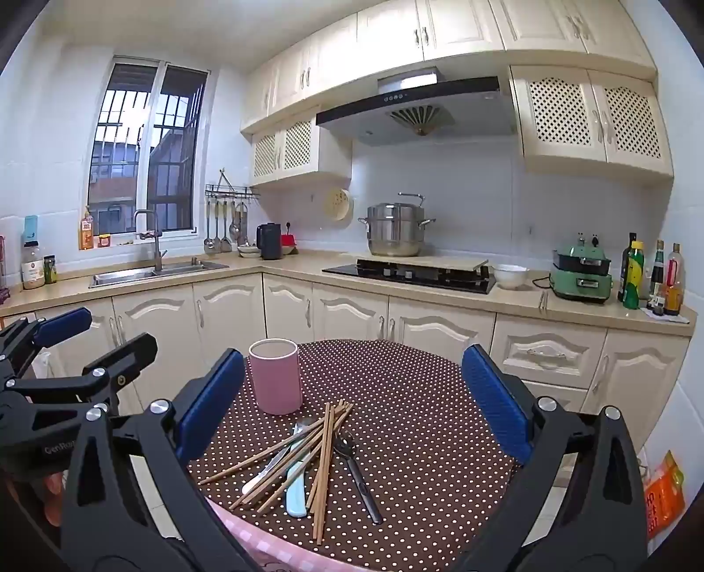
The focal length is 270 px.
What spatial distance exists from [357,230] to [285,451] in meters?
1.475

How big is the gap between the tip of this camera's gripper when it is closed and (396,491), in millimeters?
249

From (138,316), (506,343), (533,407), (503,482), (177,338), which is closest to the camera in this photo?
(533,407)

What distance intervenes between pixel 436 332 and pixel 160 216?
175.5cm

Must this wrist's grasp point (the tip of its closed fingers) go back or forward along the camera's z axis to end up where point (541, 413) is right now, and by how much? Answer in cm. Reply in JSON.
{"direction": "back", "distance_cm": 6.9}

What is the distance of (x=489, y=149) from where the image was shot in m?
1.127

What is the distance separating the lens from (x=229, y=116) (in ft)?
5.266

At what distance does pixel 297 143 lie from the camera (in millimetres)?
1503

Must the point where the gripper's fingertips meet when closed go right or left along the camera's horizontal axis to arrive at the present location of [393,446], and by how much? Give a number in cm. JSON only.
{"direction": "right", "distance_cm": 5.2}

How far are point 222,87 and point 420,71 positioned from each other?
146.9 centimetres

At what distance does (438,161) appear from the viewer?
4.275 ft

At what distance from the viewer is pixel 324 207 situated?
1.802 meters

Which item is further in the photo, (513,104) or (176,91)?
(176,91)

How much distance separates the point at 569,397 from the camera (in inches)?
23.15

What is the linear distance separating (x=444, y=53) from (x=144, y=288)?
1588 millimetres

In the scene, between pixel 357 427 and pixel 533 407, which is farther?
pixel 357 427

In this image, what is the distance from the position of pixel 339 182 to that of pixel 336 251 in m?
0.454

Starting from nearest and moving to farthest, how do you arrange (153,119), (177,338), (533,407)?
1. (533,407)
2. (177,338)
3. (153,119)

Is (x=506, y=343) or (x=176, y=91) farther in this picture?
(x=176, y=91)

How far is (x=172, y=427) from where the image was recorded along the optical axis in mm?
61

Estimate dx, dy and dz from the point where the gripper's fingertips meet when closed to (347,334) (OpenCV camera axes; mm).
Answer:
(-29, 225, 984)

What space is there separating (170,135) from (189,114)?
220 mm

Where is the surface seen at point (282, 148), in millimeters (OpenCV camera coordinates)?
(-470, -804, 1596)

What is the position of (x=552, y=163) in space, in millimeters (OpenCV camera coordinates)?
(784, -431, 802)

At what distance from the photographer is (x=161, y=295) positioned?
975mm

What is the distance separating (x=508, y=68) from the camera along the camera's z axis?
74.0cm

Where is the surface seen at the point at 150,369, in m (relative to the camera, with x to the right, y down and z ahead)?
(-0.933, 0.446, 0.921)
